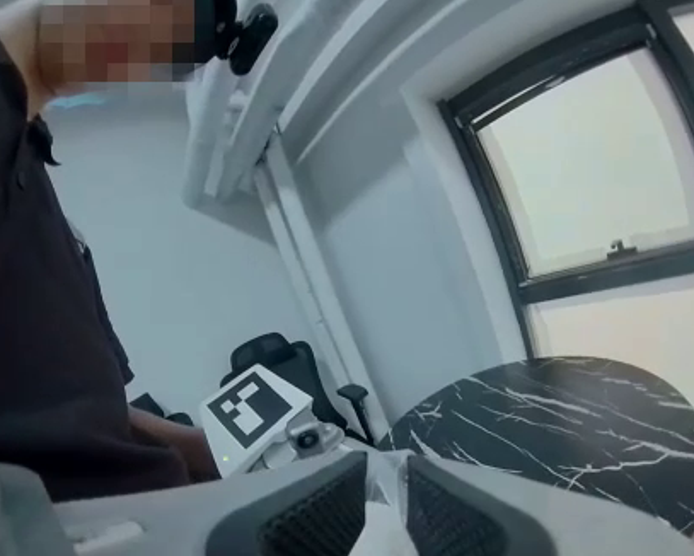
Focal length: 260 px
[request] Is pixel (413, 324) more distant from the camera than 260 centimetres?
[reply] No
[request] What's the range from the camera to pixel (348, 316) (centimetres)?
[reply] ~141.0 centimetres
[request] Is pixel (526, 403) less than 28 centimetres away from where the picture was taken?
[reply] No
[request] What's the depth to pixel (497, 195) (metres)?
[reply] ~0.935 metres
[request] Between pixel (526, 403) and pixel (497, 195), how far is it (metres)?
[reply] ~0.805 metres
